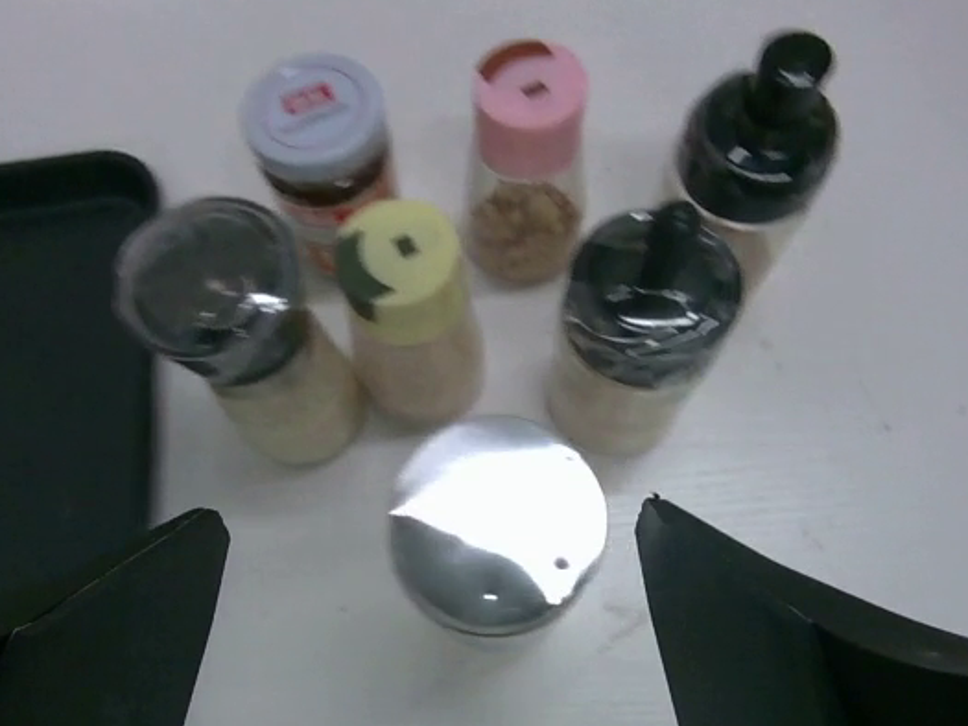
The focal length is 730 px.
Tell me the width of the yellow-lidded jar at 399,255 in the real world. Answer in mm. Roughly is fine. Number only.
47
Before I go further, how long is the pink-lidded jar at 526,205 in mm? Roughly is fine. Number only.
115
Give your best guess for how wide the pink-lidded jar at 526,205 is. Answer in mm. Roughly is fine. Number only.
46
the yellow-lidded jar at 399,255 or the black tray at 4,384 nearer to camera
yellow-lidded jar
